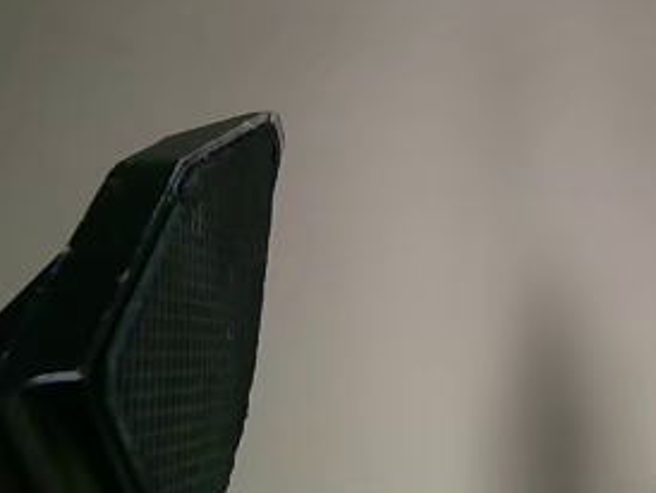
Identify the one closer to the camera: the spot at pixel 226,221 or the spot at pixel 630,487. the spot at pixel 226,221
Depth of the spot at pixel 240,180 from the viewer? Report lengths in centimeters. 9.3 cm
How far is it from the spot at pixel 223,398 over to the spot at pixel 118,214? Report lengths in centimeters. 1.9 cm
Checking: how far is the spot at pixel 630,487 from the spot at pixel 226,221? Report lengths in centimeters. 11.5 cm
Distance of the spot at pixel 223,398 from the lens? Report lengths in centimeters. 8.5 cm
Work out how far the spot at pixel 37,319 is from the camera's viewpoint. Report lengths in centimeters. 6.9 cm
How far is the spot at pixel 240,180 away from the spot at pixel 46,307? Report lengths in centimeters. 2.8 cm
